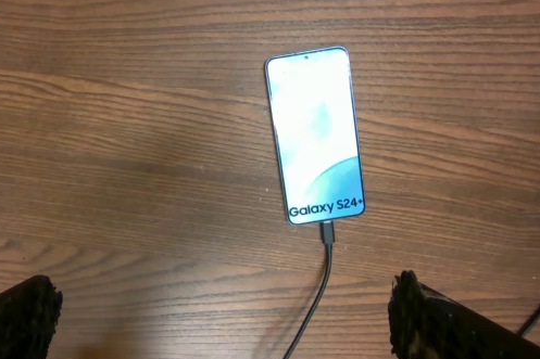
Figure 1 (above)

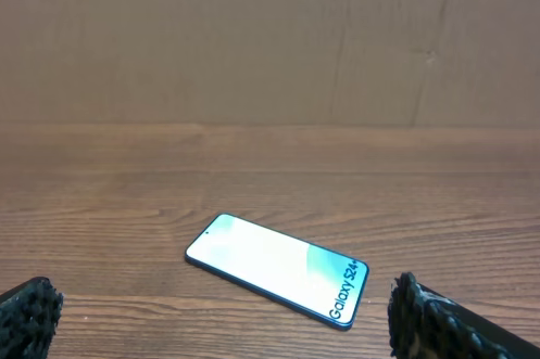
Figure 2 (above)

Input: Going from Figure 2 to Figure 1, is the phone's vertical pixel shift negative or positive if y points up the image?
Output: Positive.
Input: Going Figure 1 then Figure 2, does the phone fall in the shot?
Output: Yes.
